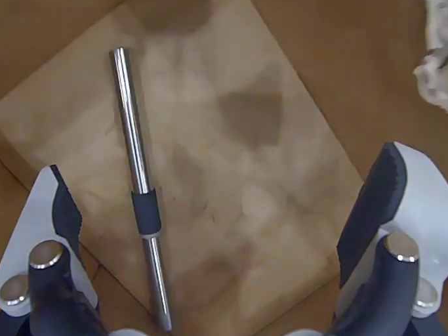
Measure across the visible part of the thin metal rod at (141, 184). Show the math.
Real size ≈ 22.7 cm
Opposite edges: (119, 47), (166, 331)
Size in pixels = √((166 - 119)² + (331 - 47)²) = 288 px
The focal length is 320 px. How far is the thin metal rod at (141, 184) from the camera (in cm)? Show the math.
Distance = focal length · real size / size in pixels = 320 · 22.7 / 288 = 25.2 cm
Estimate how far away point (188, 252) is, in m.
0.26
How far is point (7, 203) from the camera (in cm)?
20.1
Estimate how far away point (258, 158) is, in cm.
25.6
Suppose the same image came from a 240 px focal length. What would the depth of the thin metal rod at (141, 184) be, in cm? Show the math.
Distance = focal length · real size / size in pixels = 240 · 22.7 / 288 = 18.9 cm
